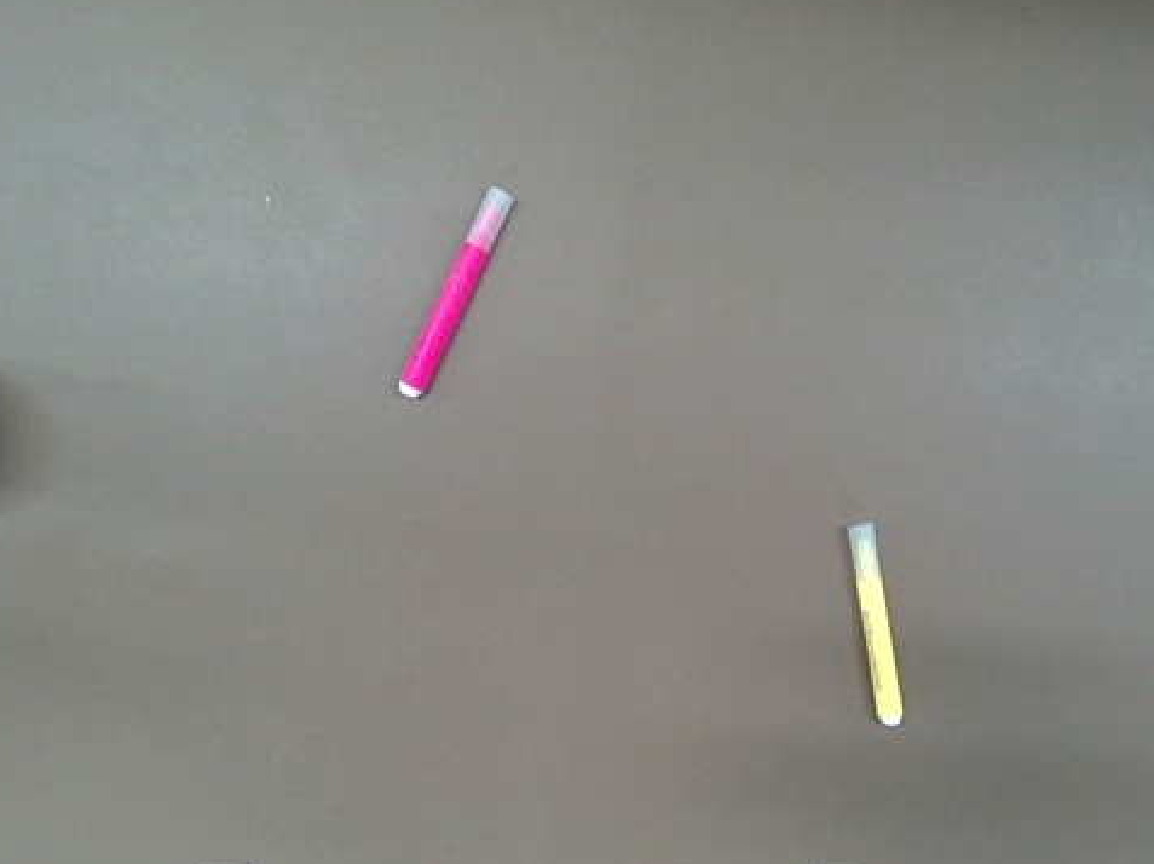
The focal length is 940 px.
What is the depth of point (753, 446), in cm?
58.4
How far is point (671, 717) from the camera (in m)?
0.616
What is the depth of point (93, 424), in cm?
58.9
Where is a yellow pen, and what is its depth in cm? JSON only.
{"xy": [862, 536], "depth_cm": 58.9}
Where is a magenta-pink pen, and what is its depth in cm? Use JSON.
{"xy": [463, 277], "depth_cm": 56.2}
